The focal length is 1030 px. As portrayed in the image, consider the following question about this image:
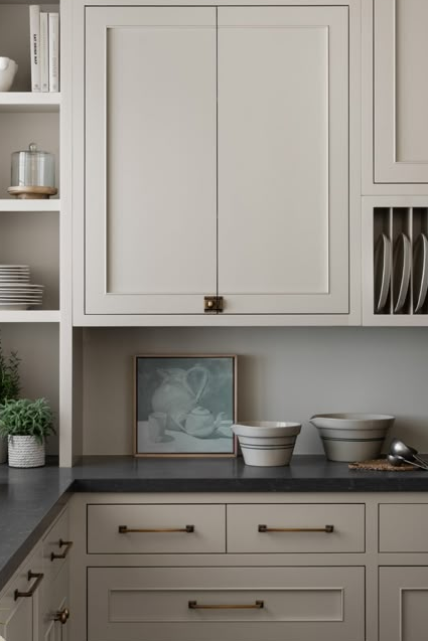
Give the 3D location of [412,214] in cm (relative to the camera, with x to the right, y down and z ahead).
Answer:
(60, -32, 315)

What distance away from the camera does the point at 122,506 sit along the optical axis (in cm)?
290

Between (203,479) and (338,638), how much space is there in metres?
0.58

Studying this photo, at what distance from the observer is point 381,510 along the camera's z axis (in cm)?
291

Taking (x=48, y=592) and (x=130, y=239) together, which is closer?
(x=48, y=592)

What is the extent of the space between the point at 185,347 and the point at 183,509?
670mm

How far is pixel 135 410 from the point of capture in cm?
335

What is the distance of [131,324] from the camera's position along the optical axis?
10.0ft

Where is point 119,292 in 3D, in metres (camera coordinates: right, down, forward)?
(-0.28, -0.08, 3.06)

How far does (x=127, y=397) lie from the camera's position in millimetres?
3389

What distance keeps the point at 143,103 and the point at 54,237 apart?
0.57 m

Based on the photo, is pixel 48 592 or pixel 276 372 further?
pixel 276 372

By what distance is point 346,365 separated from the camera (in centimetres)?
341

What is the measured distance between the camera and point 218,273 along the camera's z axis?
3.06 metres

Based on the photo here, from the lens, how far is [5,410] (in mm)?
3036

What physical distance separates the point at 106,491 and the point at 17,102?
46.5 inches

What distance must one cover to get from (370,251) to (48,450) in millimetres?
1209

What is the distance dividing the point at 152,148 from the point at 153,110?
11cm

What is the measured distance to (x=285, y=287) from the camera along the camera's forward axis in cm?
307

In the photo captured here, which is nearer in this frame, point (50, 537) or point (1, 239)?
point (50, 537)

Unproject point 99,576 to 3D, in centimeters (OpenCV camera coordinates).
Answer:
(-32, 72, 289)
